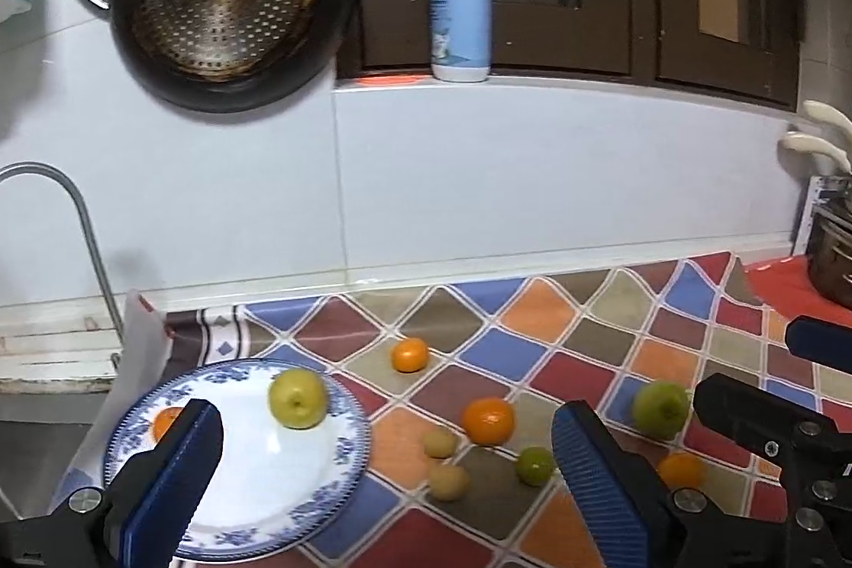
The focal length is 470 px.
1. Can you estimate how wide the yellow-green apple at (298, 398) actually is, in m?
About 0.049 metres, judging by the image.
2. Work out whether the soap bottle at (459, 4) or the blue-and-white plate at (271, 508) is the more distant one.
The soap bottle lies farther out.
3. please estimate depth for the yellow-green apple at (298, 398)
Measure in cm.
34.8 centimetres or so.
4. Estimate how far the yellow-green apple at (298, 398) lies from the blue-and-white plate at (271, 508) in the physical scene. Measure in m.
0.089 metres
